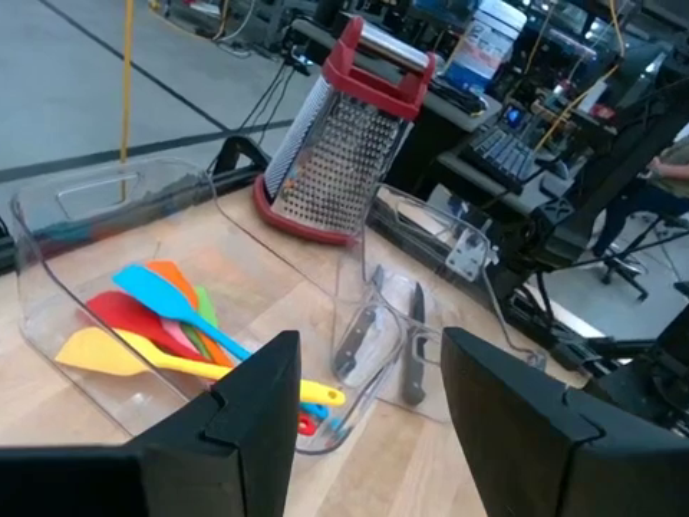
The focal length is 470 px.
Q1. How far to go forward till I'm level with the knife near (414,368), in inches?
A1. 10.2 in.

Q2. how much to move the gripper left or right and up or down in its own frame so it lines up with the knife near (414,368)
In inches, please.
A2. Right 2.7 in, down 6.8 in.

